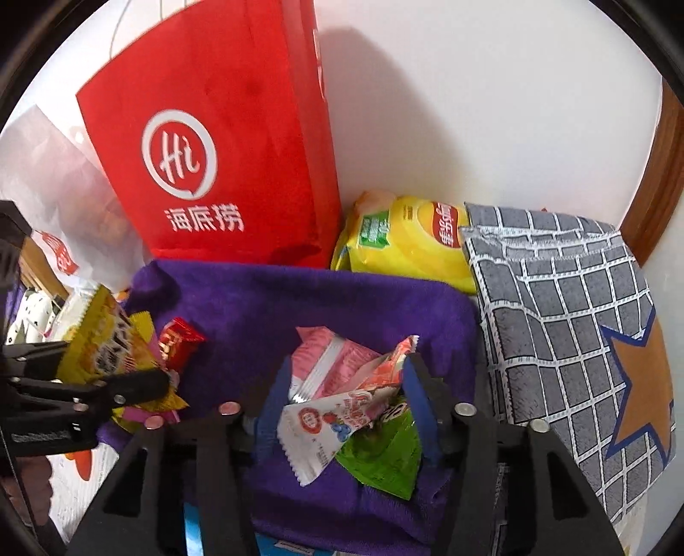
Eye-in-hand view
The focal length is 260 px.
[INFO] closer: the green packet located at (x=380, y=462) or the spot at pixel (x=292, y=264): The green packet located at (x=380, y=462)
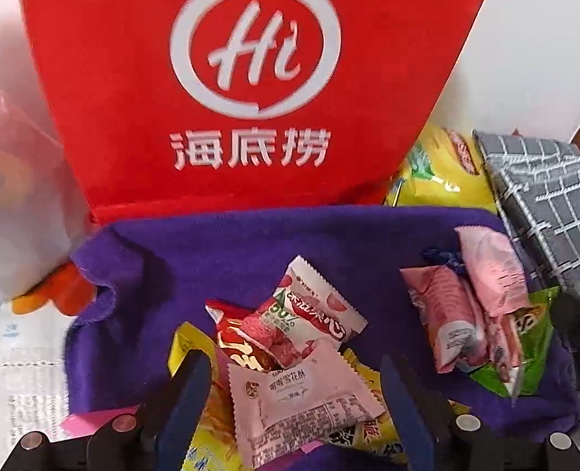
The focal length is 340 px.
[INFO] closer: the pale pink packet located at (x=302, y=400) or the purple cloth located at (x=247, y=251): The pale pink packet
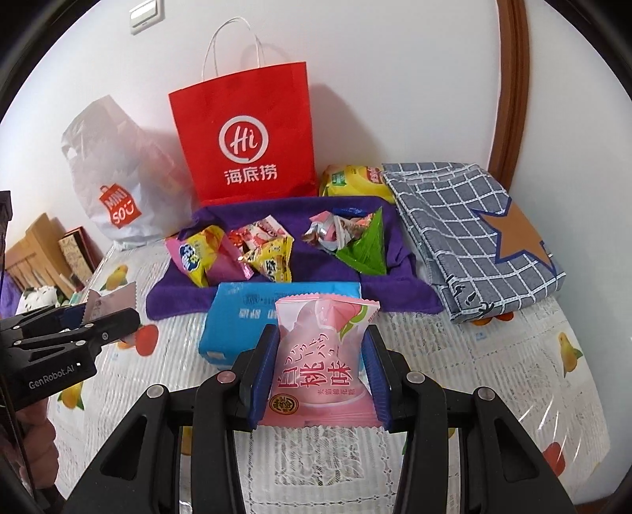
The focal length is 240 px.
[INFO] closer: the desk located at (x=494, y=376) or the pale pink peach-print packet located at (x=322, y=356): The pale pink peach-print packet
